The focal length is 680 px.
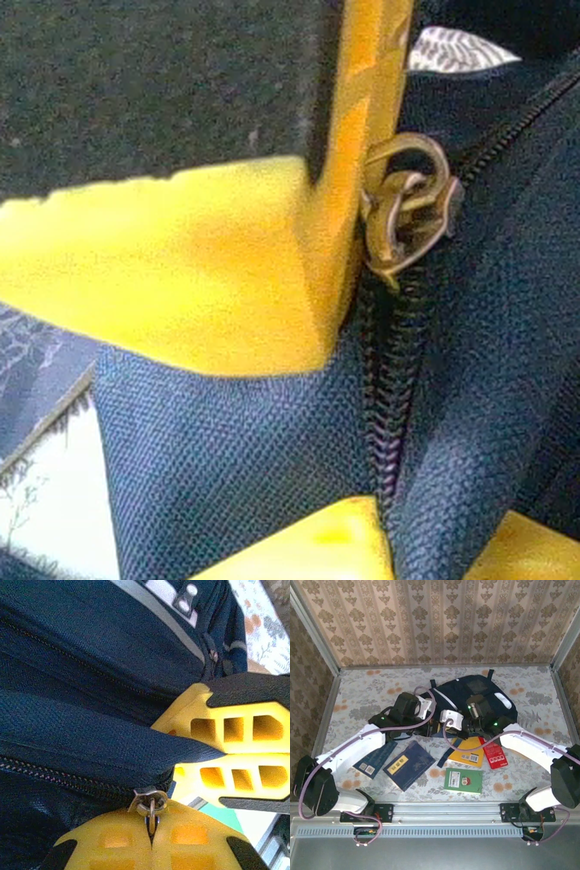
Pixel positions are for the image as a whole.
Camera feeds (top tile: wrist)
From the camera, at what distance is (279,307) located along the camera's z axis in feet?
0.197

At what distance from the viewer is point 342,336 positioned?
0.276 feet

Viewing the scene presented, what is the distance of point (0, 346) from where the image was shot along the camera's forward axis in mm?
241

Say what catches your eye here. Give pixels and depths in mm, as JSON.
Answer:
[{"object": "zipper teeth", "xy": [386, 380], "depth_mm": 83}]

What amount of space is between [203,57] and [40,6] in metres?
0.010

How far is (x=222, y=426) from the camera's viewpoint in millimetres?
93

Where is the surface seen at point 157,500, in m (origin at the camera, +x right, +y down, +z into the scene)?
(-0.018, 0.029, 0.099)

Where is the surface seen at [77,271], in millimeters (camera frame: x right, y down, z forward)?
(-16, -1, 55)

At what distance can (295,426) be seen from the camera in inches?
3.47

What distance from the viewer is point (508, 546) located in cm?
7.3

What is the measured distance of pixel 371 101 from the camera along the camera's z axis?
6.3cm

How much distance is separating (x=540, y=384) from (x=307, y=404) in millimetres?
30

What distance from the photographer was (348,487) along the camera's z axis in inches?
3.40

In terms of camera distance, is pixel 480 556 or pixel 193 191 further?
pixel 480 556

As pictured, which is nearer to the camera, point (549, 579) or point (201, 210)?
point (201, 210)

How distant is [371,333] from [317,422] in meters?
0.013

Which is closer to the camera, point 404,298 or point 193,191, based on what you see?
point 193,191

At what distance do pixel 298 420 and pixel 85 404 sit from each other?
0.574ft
